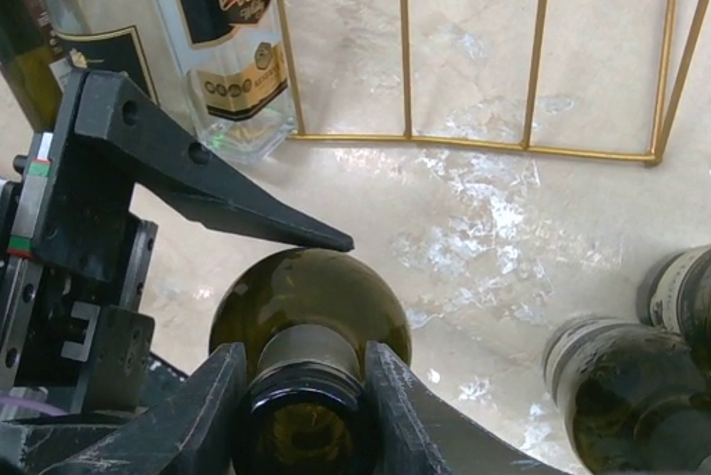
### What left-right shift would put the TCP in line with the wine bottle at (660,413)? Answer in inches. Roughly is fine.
right by 5in

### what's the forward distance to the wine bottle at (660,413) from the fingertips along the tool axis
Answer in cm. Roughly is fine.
3cm

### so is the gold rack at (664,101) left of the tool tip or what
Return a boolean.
false

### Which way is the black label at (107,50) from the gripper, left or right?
left

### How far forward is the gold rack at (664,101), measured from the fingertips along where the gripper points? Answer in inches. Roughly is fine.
12in

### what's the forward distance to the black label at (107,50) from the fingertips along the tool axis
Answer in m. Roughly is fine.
0.32m

